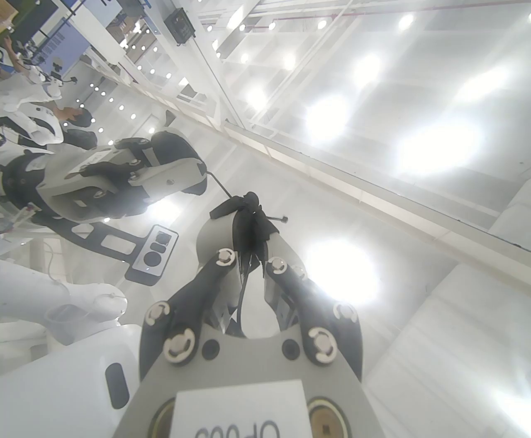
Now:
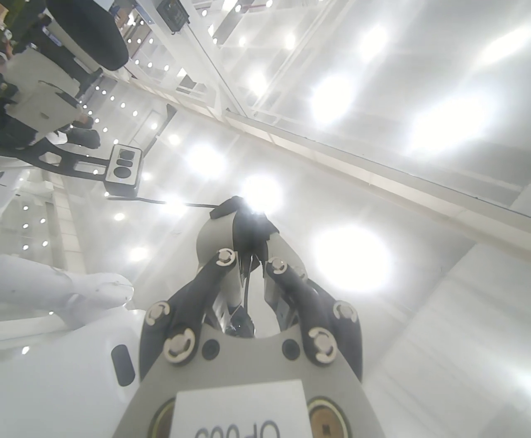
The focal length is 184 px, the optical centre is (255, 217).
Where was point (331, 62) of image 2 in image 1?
[328, 85]
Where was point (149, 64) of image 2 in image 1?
[151, 71]
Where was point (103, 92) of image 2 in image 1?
[103, 93]
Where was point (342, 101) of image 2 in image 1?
[337, 121]
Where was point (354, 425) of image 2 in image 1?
on the gripper
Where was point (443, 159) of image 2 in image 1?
[428, 182]
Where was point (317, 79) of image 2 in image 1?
[314, 98]
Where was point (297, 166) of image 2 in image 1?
[291, 179]
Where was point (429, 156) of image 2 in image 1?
[416, 179]
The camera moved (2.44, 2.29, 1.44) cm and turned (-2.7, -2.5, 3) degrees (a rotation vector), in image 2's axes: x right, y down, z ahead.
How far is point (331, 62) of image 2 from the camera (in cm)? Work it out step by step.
Match in image 1: (328, 85)
Lens distortion: small
Without the rotation = (328, 85) rotated by (2.7, 2.5, -3) degrees = (333, 65)
Shift in y = 65 − 62 = 3 px, too small to triangulate
Estimated depth ≈ 305.9 cm
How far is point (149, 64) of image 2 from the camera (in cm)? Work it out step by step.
Match in image 1: (151, 71)
Lens distortion: small
Without the rotation = (151, 71) rotated by (2.7, 2.5, -3) degrees = (150, 66)
Shift in y = 66 − 64 = 2 px, too small to triangulate
Estimated depth ≈ 528.8 cm
